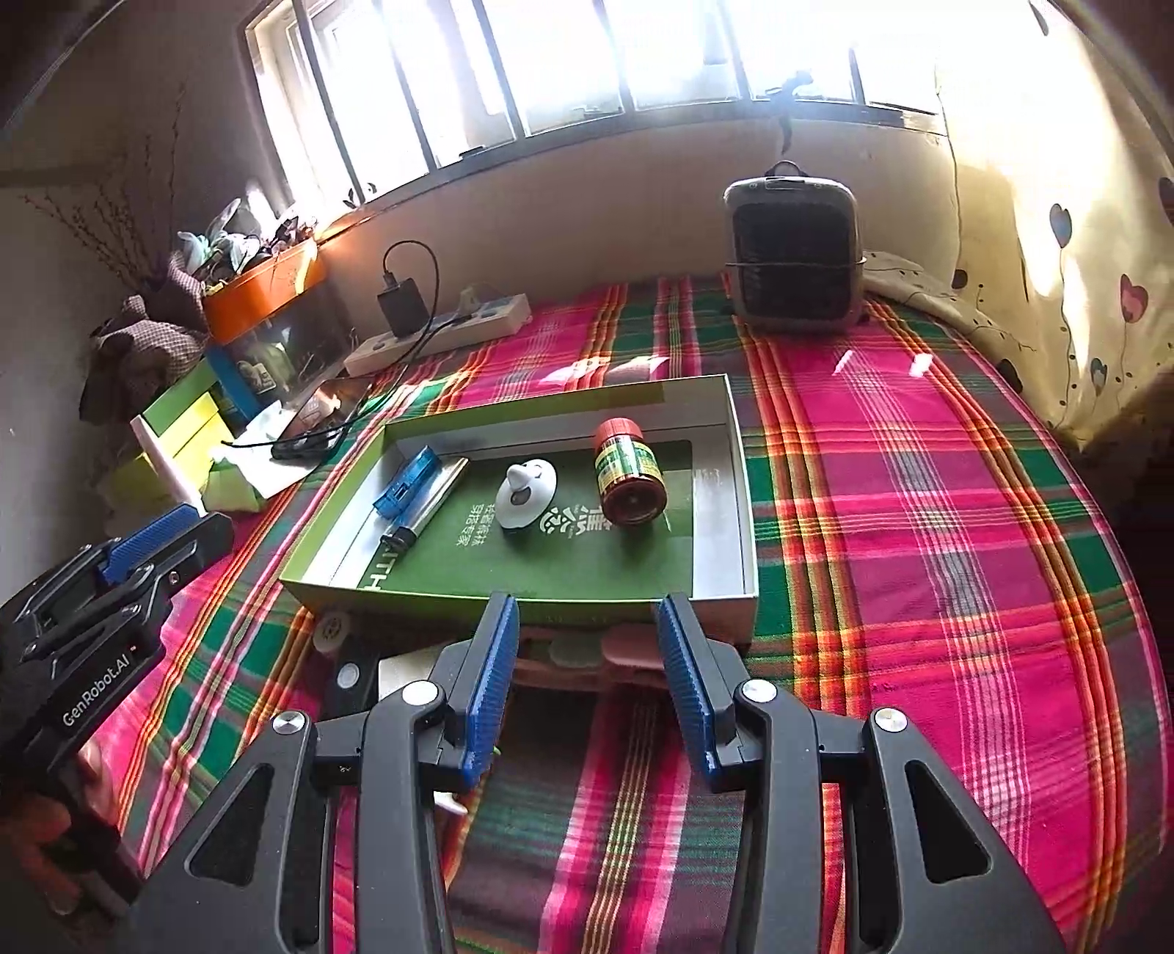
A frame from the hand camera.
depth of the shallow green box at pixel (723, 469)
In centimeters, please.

23.9 centimeters

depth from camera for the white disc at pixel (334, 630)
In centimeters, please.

19.8 centimeters

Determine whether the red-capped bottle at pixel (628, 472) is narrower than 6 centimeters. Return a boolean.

True

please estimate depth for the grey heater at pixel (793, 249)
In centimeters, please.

29.2 centimeters

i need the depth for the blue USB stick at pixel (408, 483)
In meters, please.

0.274 meters

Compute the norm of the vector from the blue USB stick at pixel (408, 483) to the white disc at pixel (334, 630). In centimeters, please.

10.9 centimeters

